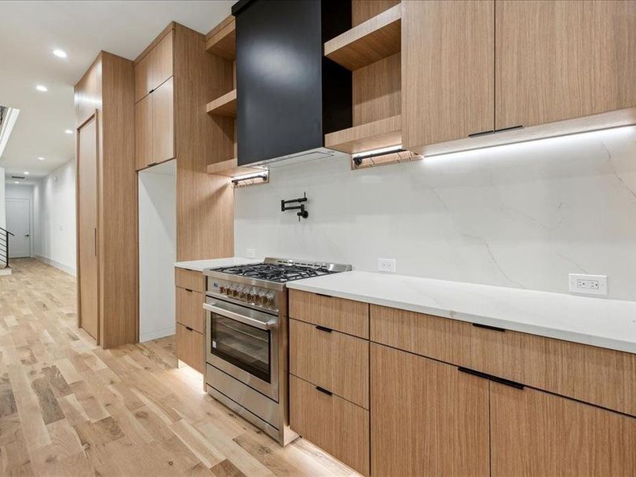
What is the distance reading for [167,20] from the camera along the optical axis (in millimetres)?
2864

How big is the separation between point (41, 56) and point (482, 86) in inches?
166

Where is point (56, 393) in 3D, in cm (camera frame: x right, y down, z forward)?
(-194, 115, 247)

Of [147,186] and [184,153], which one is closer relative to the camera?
[184,153]

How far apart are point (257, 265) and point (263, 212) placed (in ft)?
1.79

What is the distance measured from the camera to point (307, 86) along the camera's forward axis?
2.10 meters

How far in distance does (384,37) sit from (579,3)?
3.05 ft

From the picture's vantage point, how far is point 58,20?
111 inches

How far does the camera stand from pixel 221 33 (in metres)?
2.98

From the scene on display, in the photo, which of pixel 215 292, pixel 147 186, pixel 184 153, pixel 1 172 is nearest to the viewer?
pixel 215 292

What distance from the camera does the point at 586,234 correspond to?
1.48 m

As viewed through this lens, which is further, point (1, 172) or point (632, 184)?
point (1, 172)

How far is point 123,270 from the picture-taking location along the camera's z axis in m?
3.41

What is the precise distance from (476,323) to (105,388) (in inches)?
107

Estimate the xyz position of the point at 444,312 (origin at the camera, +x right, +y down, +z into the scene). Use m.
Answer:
(0.48, 0.28, 1.27)

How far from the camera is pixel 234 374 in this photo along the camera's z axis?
221 cm

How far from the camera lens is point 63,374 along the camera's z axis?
2.79 metres

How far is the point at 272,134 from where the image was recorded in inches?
92.0

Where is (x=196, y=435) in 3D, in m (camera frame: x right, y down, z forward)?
(-0.72, 1.17, 1.99)

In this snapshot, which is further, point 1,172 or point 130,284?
point 1,172

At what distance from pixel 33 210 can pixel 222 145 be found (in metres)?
13.1

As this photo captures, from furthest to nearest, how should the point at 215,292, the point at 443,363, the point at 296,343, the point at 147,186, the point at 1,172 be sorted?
the point at 1,172 > the point at 147,186 > the point at 215,292 > the point at 296,343 > the point at 443,363

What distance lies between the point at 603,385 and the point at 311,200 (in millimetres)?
1965
